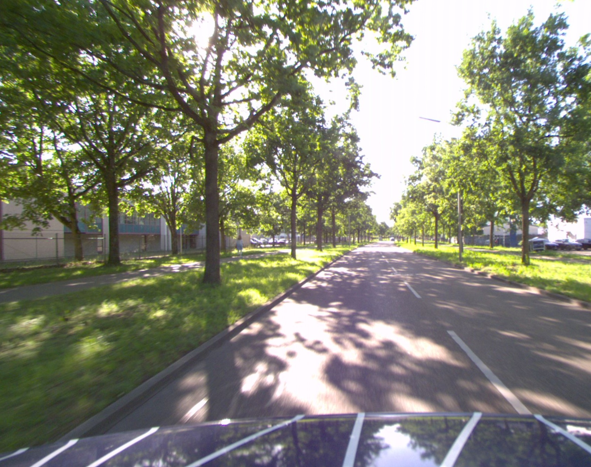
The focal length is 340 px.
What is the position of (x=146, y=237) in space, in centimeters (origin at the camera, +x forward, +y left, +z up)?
(5848, 2179, -75)

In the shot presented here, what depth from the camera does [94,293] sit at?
10712 mm

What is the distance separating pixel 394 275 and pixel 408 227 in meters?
47.8

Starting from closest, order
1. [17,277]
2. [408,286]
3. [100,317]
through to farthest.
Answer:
[100,317], [408,286], [17,277]

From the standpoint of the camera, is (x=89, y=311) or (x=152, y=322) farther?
(x=89, y=311)

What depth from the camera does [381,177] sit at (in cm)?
3573

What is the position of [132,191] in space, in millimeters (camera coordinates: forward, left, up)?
(23613, 9523, 2523)

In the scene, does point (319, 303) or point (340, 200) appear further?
point (340, 200)

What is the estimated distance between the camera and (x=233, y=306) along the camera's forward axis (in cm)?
844

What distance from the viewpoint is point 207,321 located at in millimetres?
7080

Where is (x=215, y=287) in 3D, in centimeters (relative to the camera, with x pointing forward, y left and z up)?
(1101, 224, -165)

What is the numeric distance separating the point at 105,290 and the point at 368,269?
11326 mm

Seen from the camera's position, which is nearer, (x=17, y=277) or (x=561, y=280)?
(x=561, y=280)

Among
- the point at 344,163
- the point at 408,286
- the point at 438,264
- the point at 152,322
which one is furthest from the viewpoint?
the point at 344,163

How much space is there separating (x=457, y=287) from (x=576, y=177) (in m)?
9.40

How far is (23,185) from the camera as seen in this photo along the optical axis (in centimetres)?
2275

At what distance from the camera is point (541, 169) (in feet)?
40.9

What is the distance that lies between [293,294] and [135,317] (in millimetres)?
4162

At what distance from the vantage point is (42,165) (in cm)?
2253

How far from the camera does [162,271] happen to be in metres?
17.5

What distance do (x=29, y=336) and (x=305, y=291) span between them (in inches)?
260

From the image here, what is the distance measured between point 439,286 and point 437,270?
248 inches

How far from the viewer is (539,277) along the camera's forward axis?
34.8 ft
